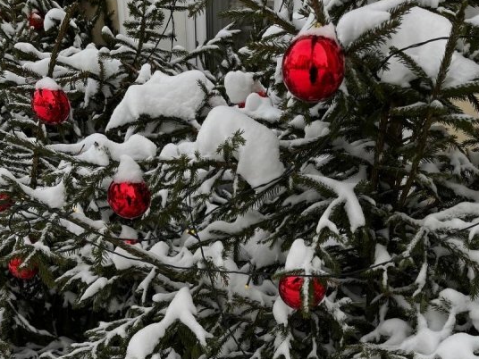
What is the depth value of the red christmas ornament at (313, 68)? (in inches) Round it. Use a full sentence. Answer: From the viewpoint of this photo, the red christmas ornament at (313, 68) is 28 in away.
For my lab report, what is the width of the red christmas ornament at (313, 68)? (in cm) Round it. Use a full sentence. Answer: To grasp the red christmas ornament at (313, 68), the gripper must open about 8 cm.
